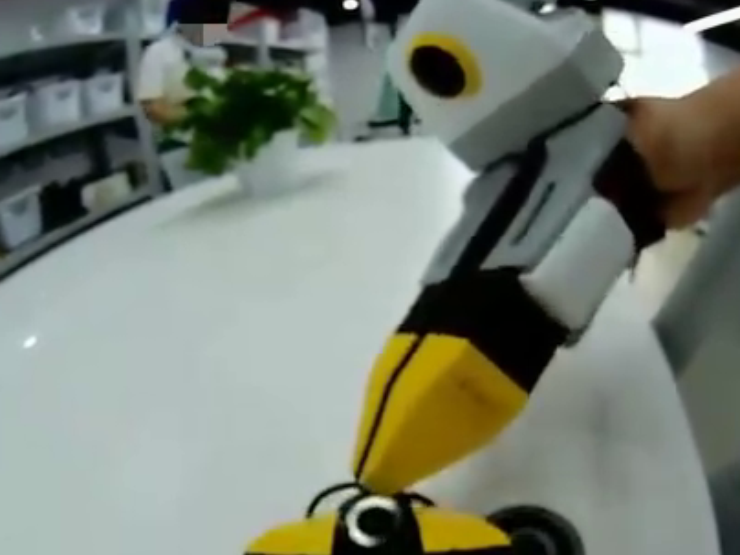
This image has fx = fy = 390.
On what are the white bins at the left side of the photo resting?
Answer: The white bins are resting on shelves.
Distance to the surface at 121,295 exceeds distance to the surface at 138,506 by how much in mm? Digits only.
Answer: 248
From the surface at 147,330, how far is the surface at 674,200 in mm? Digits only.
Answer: 372
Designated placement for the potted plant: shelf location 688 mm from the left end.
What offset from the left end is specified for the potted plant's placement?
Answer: 688 mm
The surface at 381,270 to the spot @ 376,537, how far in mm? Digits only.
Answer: 260
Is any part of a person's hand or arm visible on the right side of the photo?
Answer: Yes, part of a person's hand and arm is visible on the right side.
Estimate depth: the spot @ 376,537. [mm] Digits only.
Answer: 105
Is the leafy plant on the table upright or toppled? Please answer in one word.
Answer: Upright
